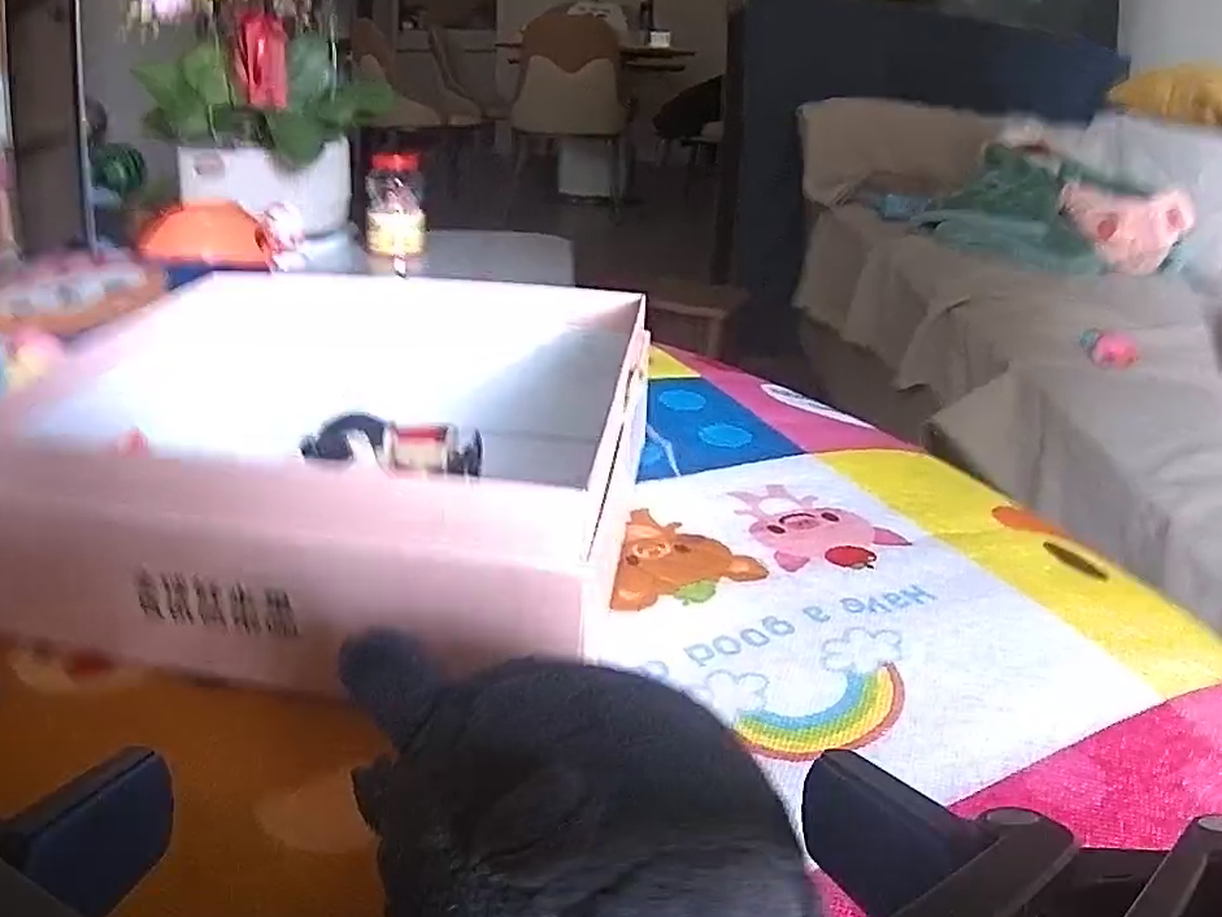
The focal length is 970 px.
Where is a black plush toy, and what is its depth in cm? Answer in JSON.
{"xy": [583, 852], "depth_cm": 10.8}
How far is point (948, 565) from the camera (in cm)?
30.3
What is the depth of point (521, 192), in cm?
410.5
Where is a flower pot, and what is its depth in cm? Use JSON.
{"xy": [324, 208], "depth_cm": 126.8}
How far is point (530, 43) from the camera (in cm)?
354.3
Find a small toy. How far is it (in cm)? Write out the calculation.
Position in the image: (359, 437)
Edge pixels: (316, 433), (482, 456)
Apparent span = √((482 − 316)² + (456 − 433)²) = 168 px
Physical span ≈ 6.1 cm
Distance = focal length × physical span / apparent span = 970 × 6.1 / 168 = 35.2 cm
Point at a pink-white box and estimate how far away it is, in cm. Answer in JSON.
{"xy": [208, 553], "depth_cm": 24.3}
